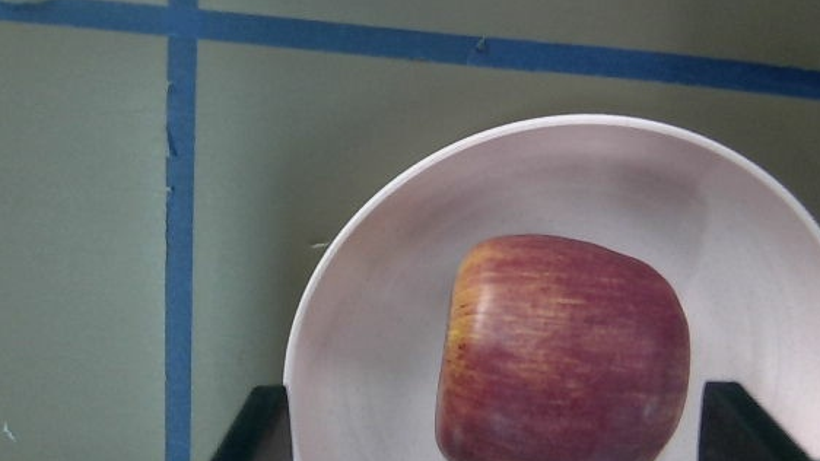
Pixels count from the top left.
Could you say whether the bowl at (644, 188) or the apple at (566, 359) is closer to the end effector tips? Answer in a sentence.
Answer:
Considering the bowl at (644, 188) and the apple at (566, 359), the one nearest the gripper tips turns out to be the apple.
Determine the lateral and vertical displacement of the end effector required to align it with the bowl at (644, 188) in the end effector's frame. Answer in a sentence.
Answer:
The sideways and vertical offset from the gripper's axis to the bowl at (644, 188) is 54 mm to the right and 41 mm up.
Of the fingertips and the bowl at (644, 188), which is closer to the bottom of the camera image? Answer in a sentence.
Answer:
The fingertips are nearer the bottom of the camera image than the bowl at (644, 188).
